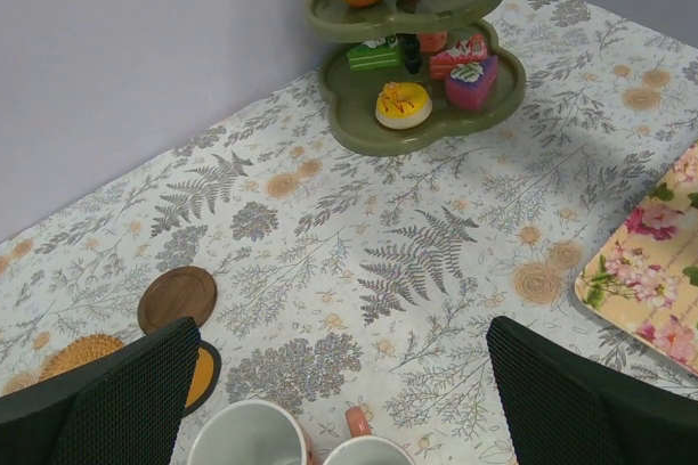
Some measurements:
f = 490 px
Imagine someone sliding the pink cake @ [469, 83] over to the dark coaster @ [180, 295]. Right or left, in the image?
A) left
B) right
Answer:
A
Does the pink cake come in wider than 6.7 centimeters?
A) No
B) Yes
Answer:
A
